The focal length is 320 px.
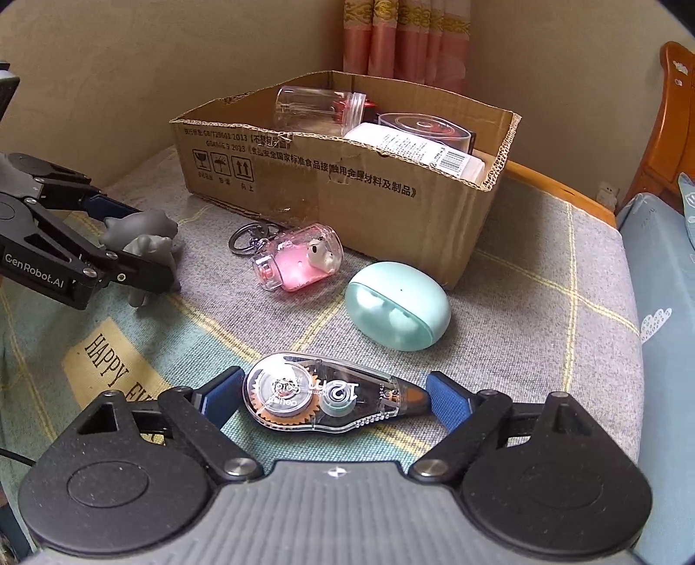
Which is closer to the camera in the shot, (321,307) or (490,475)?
(490,475)

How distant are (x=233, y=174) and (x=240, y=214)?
3.7 cm

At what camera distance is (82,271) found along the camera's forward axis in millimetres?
110

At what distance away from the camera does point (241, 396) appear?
0.428 feet

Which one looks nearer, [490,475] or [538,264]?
[490,475]

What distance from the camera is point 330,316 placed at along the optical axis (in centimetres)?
18.7

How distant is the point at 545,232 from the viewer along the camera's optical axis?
0.249 meters

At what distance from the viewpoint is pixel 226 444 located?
64 mm

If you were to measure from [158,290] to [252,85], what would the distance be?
18.16 inches

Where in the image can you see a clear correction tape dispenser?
[322, 398]

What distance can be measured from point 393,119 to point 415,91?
0.126 m

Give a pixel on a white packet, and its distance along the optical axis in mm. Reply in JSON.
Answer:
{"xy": [417, 150], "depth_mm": 166}

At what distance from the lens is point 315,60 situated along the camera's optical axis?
0.544 metres

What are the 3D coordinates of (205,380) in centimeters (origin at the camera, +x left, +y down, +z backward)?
(7.0, 4.3, -15.9)

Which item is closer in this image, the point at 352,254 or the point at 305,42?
the point at 352,254

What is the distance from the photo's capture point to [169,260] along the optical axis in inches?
7.05

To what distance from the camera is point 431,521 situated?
0.042 metres

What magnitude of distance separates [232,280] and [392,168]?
0.397ft

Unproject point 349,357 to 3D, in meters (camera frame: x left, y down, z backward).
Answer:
(-0.007, 0.031, -0.170)
